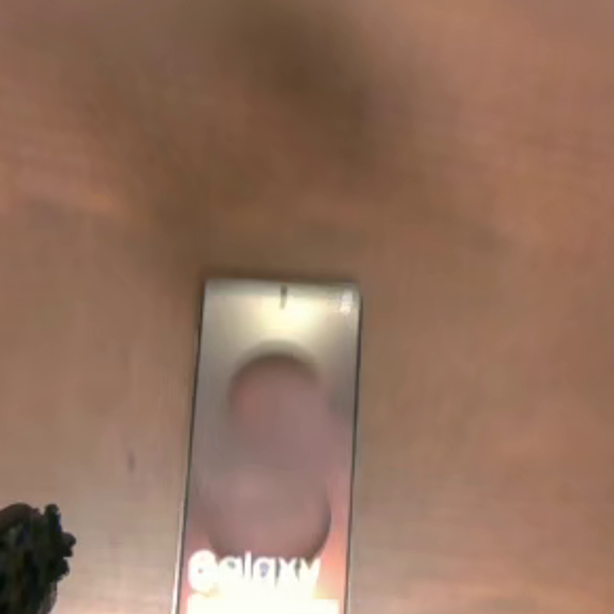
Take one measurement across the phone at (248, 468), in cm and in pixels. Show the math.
Actual size ≈ 7.5 cm
Edge pixels: (188, 466), (350, 474)
Size in pixels = √((350 - 188)² + (474 - 466)²) = 162 px
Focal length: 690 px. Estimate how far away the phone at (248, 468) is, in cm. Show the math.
Distance = focal length × actual size / size in pixels = 690 × 7.5 / 162 = 31.9 cm
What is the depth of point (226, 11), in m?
0.351
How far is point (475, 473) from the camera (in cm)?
33.9
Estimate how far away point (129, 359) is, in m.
0.317
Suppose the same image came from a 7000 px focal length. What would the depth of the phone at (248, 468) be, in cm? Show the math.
Distance = focal length × actual size / size in pixels = 7000 × 7.5 / 162 = 324.1 cm
